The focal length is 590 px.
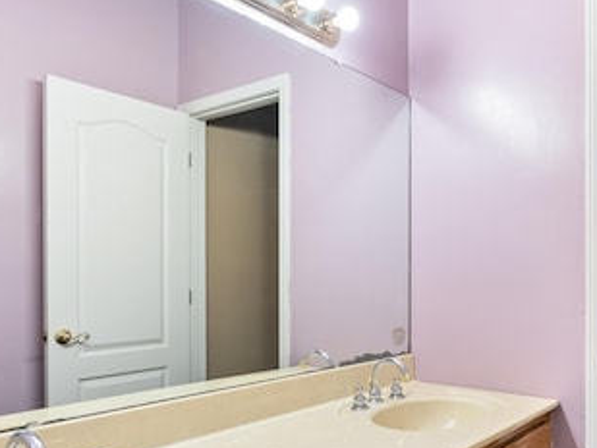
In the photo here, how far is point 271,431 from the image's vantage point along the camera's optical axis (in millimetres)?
1434

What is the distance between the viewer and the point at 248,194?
1.70 meters

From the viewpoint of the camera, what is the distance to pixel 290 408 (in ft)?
5.35

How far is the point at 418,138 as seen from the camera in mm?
2110

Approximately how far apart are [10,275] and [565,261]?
4.71 ft

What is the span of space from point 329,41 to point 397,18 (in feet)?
1.34

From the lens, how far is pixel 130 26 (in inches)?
56.9

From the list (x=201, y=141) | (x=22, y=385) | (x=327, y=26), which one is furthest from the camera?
(x=327, y=26)

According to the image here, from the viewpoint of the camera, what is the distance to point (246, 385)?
5.03ft

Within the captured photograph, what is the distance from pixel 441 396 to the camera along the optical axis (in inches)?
70.8

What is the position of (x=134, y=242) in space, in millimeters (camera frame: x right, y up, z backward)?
(-367, -47, -1404)

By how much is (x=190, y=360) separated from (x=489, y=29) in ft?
4.59

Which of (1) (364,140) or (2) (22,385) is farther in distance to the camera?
(1) (364,140)

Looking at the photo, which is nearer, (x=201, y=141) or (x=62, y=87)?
(x=62, y=87)

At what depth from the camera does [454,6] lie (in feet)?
6.78

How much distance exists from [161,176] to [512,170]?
1069mm

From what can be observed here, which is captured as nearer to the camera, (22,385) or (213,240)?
(22,385)

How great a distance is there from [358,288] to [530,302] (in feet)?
1.81

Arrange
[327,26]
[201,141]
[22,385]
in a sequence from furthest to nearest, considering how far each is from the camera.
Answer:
1. [327,26]
2. [201,141]
3. [22,385]

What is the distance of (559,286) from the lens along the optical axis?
1709 mm

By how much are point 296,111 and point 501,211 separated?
0.71 meters

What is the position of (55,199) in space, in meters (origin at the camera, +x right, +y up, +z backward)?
(-0.49, 0.04, -1.29)

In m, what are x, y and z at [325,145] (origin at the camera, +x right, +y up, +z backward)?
(0.09, 0.24, -1.93)
